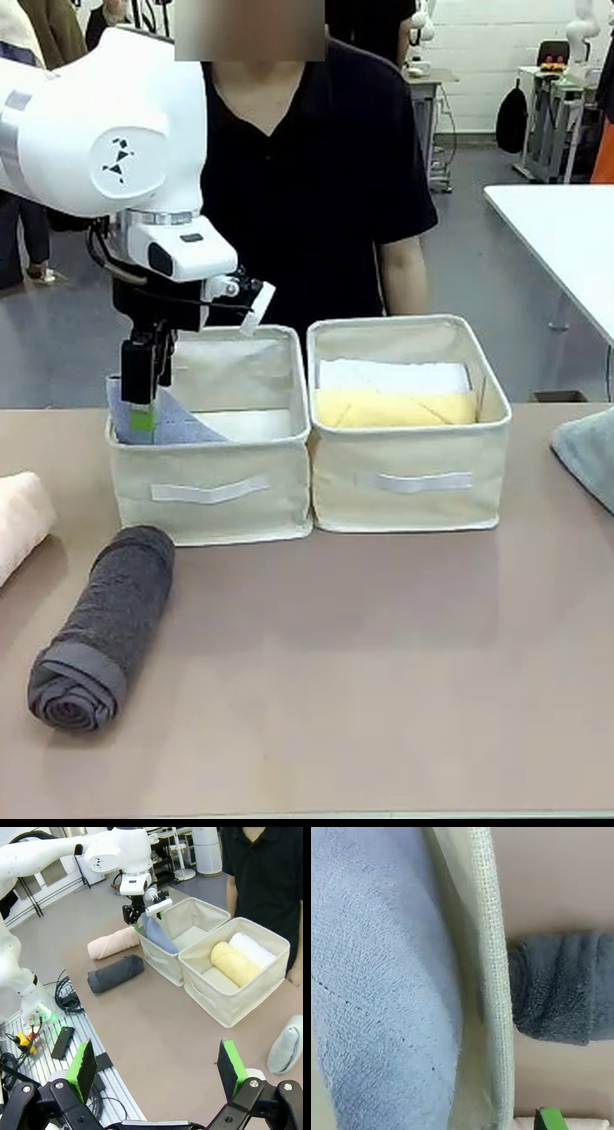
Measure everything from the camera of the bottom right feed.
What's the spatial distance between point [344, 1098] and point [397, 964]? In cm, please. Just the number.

5.4

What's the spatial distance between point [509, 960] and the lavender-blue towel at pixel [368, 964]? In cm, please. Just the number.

13.5

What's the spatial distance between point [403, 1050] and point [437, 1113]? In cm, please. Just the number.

2.7

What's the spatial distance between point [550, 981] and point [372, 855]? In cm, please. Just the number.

13.8

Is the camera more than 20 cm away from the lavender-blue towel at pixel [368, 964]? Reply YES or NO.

NO

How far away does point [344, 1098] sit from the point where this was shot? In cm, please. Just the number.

14.2

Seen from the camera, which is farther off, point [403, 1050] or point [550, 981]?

point [550, 981]

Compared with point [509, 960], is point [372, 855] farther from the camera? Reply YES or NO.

NO

